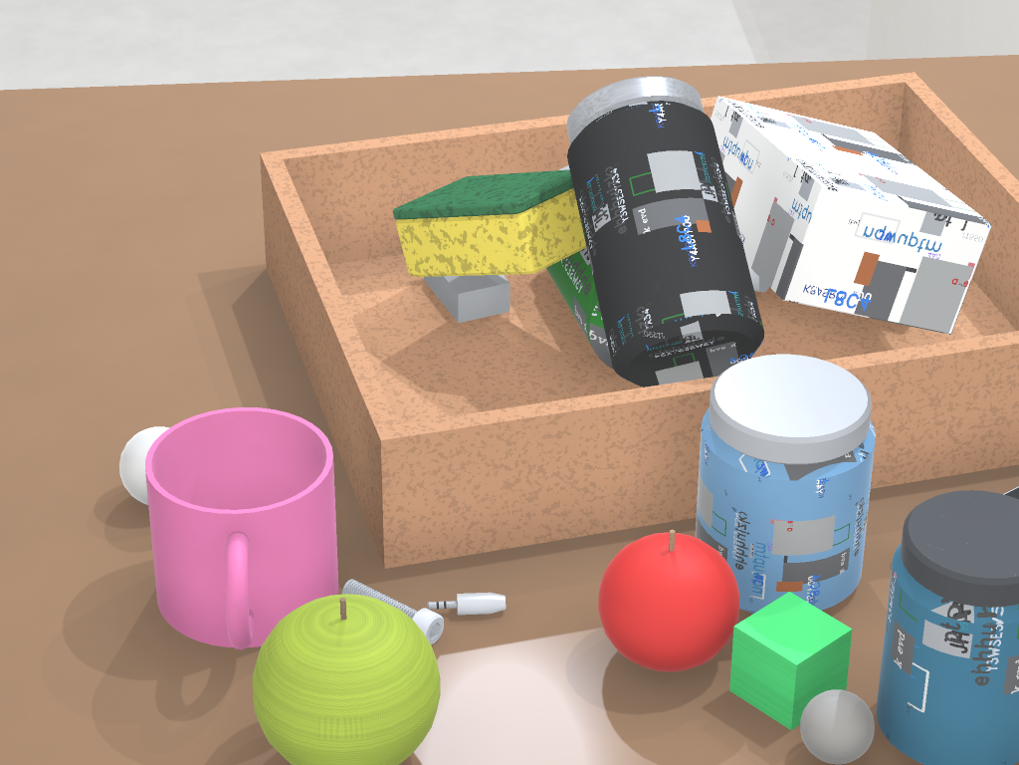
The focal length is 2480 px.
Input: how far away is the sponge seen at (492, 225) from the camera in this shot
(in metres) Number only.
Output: 1.30
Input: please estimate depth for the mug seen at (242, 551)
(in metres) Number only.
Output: 1.10
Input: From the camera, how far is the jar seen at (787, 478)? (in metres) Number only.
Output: 1.12
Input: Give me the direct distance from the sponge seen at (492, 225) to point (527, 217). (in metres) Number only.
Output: 0.02
